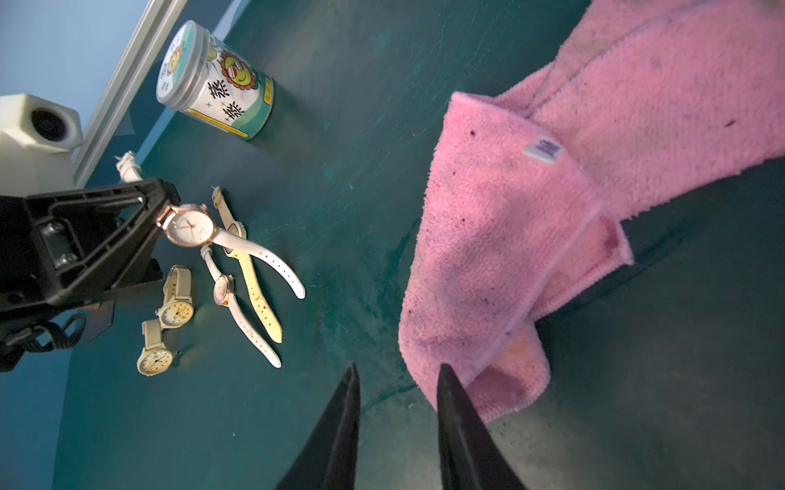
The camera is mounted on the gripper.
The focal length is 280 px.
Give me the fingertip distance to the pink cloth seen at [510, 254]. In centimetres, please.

7.8cm

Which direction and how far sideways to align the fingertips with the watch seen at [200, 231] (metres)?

0.137m left

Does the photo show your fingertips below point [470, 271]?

yes

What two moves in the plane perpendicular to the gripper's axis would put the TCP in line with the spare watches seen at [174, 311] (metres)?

0.260m left, 0.139m down

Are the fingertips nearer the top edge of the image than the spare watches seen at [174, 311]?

no

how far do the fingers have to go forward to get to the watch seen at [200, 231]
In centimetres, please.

10.9cm

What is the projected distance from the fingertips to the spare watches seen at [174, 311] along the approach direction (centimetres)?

18.6cm

